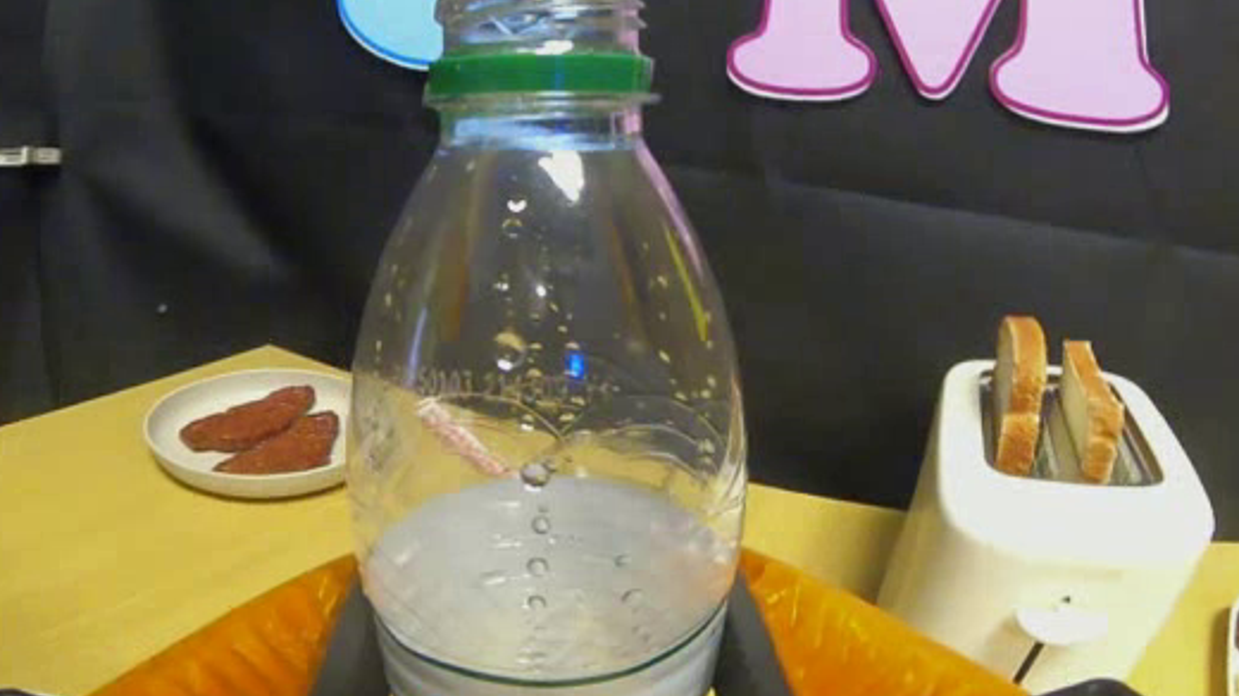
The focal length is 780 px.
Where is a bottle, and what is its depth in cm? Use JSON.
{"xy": [551, 430], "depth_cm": 9.6}
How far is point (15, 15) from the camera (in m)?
0.862
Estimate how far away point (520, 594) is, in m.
0.095
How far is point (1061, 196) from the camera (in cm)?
47.3
